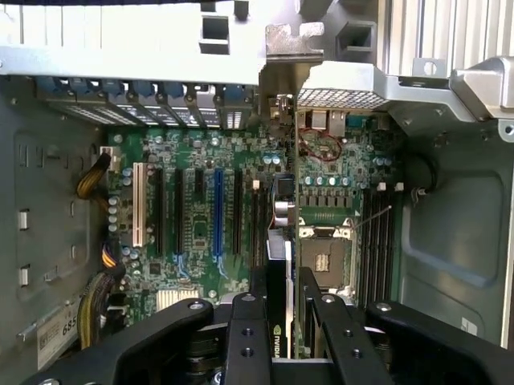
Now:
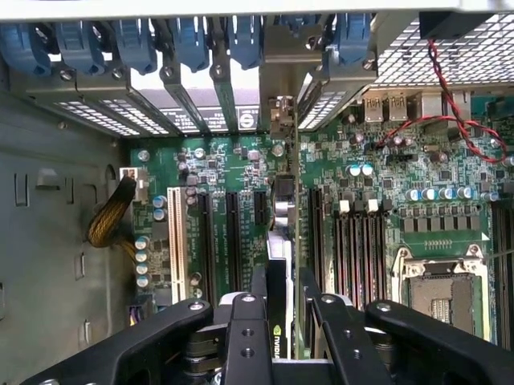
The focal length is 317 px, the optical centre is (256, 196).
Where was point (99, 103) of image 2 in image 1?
[90, 107]
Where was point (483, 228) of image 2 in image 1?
[356, 207]
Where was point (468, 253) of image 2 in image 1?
[344, 224]
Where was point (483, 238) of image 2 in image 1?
[356, 214]
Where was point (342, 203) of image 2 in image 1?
[255, 182]
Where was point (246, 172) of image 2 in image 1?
[191, 156]
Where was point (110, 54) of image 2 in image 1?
[97, 83]
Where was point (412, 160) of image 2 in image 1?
[310, 156]
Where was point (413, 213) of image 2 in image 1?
[308, 193]
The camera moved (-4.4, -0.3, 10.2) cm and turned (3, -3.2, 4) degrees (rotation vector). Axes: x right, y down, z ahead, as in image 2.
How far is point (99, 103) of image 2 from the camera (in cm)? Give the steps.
Match in image 1: (90, 107)
Lens distortion: small
Corrected for the turn = (90, 107) rotated by (-3, 3.2, -4) degrees = (109, 137)
Disparity in y = 137 - 103 = 34 px
Pixels from centre = 137 - 196 = -59 px
Depth = (focal length * move down - pixels from centre * move ahead) / disparity = (317 * (-0.3) - (-59) * 10.2) / 34 = (-95.1 - (-601.8)) / 34 = 506.7 / 34 = 14.9 cm
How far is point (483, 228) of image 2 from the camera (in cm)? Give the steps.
Match in image 1: (356, 207)
Lens distortion: small
Corrected for the turn = (356, 207) rotated by (-3, 3.2, -4) degrees = (377, 216)
Disparity in x = 377 - 483 = -106 px
Pixels from centre = 377 - 256 = 121 px
Depth = (focal length * move right - pixels from centre * move ahead) / disparity = (317 * (-4.4) - 121 * 10.2) / (-106) = (-1394.8 - 1234.2) / (-106) = -2629 / (-106) = 24.8 cm
